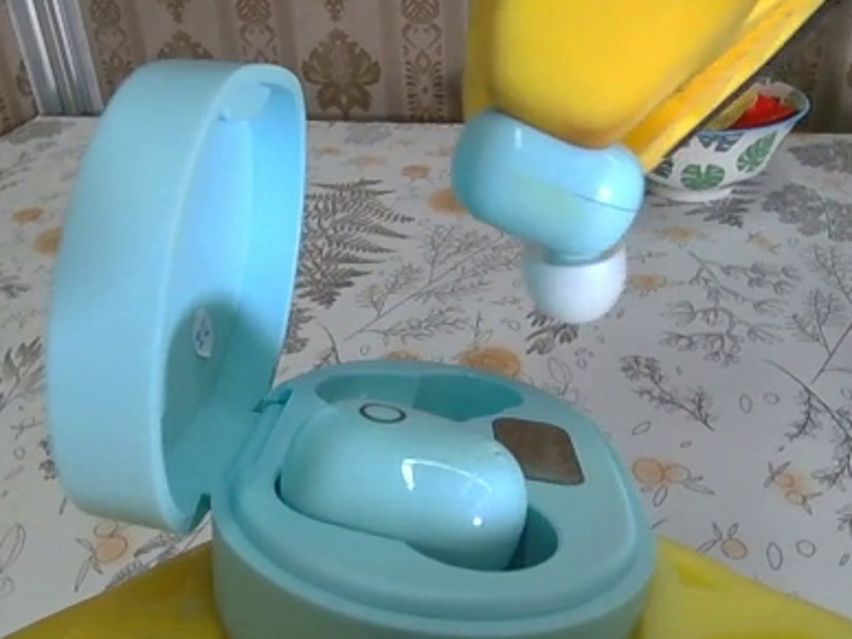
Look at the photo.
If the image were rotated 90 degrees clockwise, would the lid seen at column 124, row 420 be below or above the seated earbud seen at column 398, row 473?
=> Above
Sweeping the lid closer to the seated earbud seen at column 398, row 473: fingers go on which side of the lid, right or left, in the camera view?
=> Left
